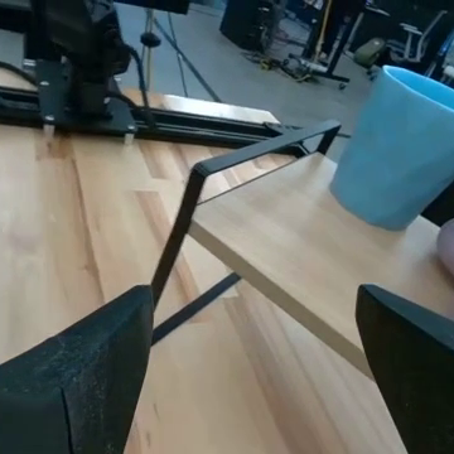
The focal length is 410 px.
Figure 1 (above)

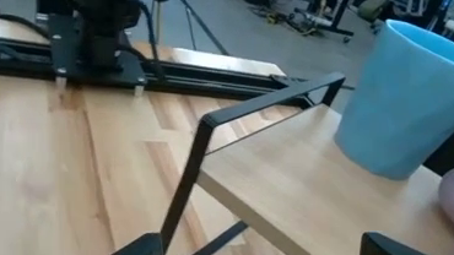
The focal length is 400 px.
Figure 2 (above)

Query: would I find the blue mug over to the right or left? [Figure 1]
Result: right
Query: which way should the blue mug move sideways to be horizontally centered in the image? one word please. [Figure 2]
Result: left
